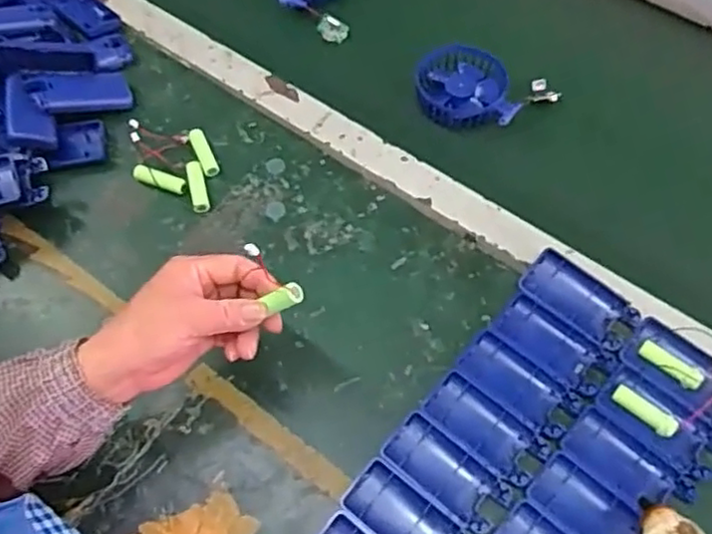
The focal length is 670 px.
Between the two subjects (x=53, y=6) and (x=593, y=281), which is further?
(x=53, y=6)

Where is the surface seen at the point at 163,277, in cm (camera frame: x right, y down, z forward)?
(-12.9, 0.7, 45.3)

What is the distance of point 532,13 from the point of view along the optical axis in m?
0.75

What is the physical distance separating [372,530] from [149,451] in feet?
0.59

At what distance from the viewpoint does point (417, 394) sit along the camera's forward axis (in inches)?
21.06

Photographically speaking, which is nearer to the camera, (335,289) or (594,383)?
(594,383)

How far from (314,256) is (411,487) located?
0.709ft

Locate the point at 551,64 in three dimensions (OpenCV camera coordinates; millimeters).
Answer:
(206, -214, 711)

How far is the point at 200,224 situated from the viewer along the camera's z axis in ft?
2.02

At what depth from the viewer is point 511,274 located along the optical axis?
22.90 inches

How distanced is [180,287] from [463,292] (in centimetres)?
24.5

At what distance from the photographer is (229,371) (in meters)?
0.55

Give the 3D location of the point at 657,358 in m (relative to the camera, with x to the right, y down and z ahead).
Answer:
(0.238, 0.072, 0.531)

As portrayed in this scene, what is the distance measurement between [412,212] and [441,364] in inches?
5.80

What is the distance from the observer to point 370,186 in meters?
0.63

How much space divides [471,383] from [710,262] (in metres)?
0.27

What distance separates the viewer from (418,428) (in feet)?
1.69

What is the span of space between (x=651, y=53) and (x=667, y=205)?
17.9 cm

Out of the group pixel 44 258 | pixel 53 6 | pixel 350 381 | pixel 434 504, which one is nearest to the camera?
pixel 434 504

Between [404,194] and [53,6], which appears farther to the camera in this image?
[53,6]

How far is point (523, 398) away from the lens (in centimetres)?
52.4

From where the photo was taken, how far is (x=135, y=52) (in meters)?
0.71

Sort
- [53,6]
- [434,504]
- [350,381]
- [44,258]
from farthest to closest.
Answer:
[53,6] → [44,258] → [350,381] → [434,504]
